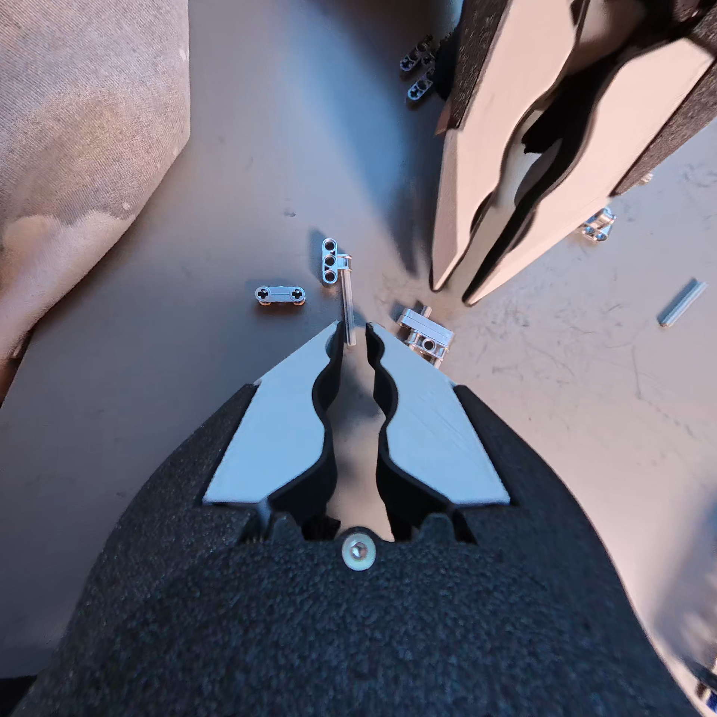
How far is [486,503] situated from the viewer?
6.4cm

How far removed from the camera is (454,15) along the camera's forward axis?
0.595ft

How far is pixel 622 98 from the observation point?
0.326 ft

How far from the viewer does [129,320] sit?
0.470 feet

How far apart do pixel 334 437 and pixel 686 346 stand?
216 mm

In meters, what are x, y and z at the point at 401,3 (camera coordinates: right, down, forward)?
(0.026, -0.210, 0.178)

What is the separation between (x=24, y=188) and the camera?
115 mm

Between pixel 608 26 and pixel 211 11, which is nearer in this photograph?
pixel 608 26

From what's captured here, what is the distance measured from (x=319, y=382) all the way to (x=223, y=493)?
0.043m

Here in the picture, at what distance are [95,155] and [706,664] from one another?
387mm

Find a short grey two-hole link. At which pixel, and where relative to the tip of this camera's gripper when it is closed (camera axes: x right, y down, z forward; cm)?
(280, 294), offset (-3.8, -1.7, -0.7)

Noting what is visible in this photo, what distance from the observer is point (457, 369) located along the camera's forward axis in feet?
0.531

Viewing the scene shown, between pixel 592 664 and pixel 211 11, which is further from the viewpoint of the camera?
pixel 211 11

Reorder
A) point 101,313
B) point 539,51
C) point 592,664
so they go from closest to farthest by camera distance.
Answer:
point 592,664, point 539,51, point 101,313

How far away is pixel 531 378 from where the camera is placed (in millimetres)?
167

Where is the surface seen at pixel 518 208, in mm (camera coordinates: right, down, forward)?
(70, -65, 131)

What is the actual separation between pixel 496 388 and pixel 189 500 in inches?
5.91

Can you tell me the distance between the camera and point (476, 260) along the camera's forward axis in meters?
0.169
